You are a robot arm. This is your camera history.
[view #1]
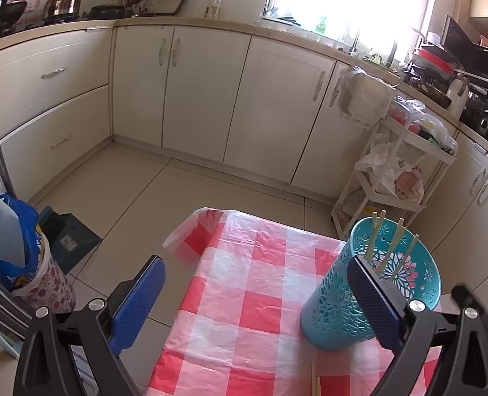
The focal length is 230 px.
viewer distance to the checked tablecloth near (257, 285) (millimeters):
313
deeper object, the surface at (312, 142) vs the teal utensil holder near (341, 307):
surface at (312, 142)
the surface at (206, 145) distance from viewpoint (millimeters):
1158
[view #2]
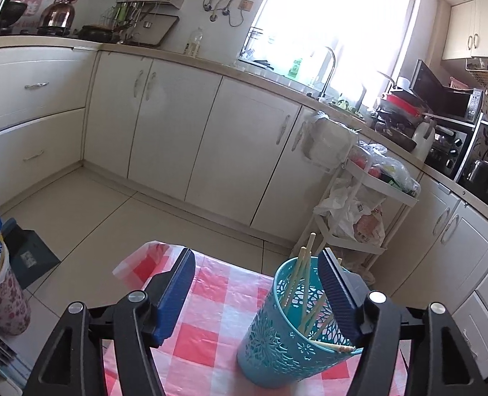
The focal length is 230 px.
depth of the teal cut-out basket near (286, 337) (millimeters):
165
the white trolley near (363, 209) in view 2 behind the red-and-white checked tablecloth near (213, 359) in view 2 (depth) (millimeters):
553
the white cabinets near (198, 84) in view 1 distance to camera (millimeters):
958
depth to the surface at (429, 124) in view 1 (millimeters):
572
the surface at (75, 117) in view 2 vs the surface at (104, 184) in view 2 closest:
surface at (75, 117) in view 2
